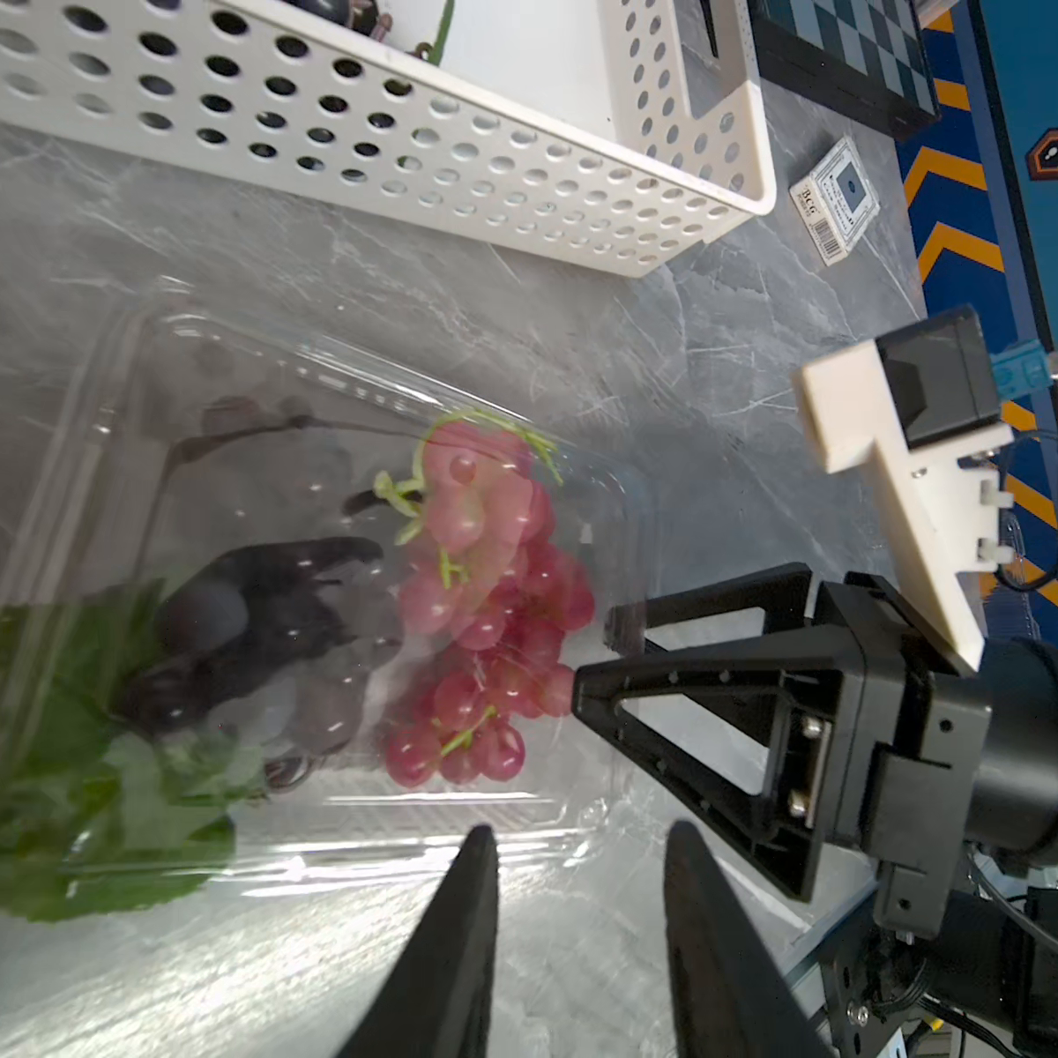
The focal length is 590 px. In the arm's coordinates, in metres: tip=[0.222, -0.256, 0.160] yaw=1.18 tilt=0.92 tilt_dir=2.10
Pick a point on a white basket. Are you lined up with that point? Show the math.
White basket: pixel (354, 126)
Spot straight below the gripper: (352, 761)
Gap right in the image ≈ -0.023 m
Gap up in the image ≈ 0.184 m
Image right, in the arm's axes = (cos(yaw), sin(yaw)) = (cos(1.18), sin(1.18)) = (0.381, 0.925)
Image up, in the arm's axes = (-sin(yaw), cos(yaw)) = (-0.925, 0.381)
Move = gap right × image right + gap up × image up = -0.023 × (0.381, 0.925) + 0.184 × (-0.925, 0.381) = (-0.179, 0.049) m
Goal = tip + move = (0.222, -0.256) + (-0.179, 0.049) = (0.043, -0.207) m
Distance to move = √((-0.179)² + 0.049²) = 0.186 m
Lined up (within 0.02 m)? 0.186 ≥ 0.02, so no
